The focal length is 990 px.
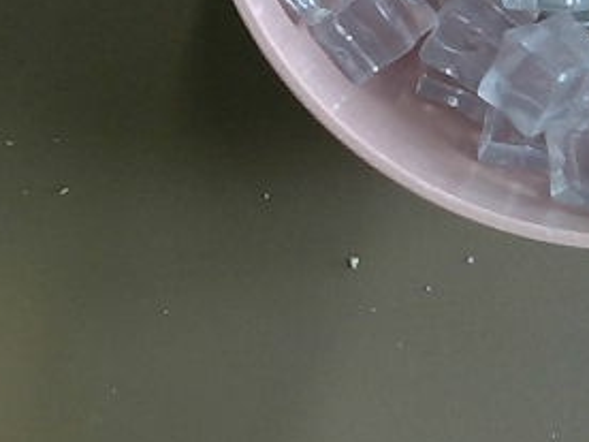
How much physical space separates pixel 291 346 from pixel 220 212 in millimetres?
50

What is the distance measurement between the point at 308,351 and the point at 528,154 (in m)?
0.112

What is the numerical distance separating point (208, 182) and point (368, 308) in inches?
2.64

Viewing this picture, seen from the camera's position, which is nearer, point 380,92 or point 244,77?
point 380,92

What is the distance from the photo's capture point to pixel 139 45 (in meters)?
0.327

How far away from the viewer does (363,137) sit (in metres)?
0.227

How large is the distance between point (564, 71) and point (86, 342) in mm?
187

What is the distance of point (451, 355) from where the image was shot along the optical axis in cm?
32.4

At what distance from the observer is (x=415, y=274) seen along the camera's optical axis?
0.323 meters

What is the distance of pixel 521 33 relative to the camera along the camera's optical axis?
239mm

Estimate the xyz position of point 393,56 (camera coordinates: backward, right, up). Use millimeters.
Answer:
(-261, 27, 44)

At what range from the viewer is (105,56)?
1.080ft

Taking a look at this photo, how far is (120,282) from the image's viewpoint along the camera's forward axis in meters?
0.336

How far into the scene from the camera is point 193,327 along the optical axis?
1.096 ft

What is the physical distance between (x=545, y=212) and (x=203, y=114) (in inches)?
5.22

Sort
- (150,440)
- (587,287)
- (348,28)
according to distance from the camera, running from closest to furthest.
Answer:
(348,28) < (587,287) < (150,440)

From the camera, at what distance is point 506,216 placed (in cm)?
22.2

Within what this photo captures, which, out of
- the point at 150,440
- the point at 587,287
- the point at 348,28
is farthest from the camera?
the point at 150,440

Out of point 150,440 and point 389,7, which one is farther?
point 150,440

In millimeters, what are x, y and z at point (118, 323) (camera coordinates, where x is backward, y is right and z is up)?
(-337, -59, -34)

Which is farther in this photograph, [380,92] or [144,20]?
[144,20]

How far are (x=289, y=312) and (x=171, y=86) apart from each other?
0.084 meters

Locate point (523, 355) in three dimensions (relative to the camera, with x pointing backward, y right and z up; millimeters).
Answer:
(-321, 74, -44)
